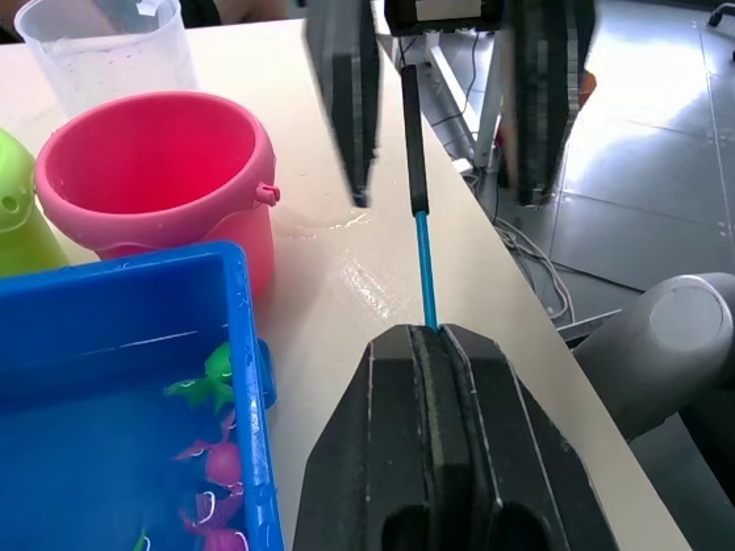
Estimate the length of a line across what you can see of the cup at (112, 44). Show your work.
Physical span ≈ 9.4 cm
Opposite edges: (38, 61), (183, 29)
Span in the image = √((183 − 38)² + (61 − 29)²) = 148 px
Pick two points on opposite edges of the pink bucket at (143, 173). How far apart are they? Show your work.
Physical span ≈ 12.2 cm
Opposite edges: (43, 149), (271, 205)
Span in the image = √((271 − 43)² + (205 − 149)²) = 235 px
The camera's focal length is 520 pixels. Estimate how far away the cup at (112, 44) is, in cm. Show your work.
Depth = focal length × physical span ÷ span in the image = 520 × 9.4 ÷ 148 = 33.0 cm
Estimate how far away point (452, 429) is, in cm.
6.3
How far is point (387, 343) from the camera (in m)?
0.079
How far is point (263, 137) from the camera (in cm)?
28.9
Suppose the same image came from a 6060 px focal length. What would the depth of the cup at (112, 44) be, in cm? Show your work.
Depth = focal length × physical span ÷ span in the image = 6060 × 9.4 ÷ 148 = 384.9 cm
